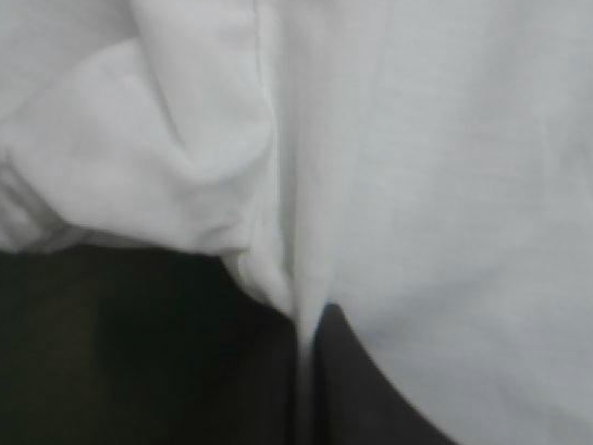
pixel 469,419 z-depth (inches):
5.0
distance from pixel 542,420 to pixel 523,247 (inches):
1.6
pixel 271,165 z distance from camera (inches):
4.8
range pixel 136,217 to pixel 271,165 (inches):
1.2
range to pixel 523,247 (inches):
5.0
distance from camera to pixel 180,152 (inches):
4.6
